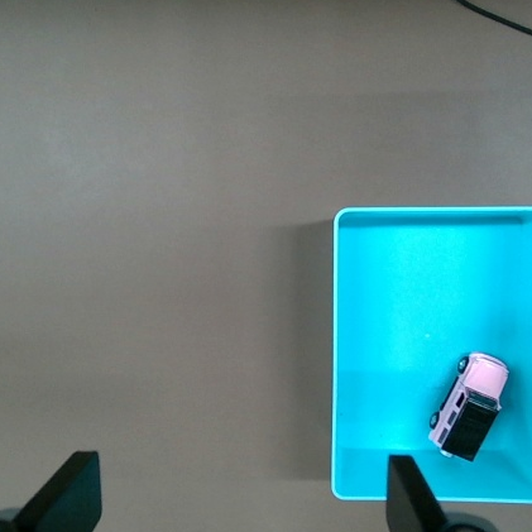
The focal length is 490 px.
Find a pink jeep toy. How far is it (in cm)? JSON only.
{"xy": [461, 423], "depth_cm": 56.4}
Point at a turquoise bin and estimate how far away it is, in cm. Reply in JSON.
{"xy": [436, 284], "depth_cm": 61.3}
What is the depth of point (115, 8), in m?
0.591
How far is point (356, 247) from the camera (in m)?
0.612
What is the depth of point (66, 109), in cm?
61.1
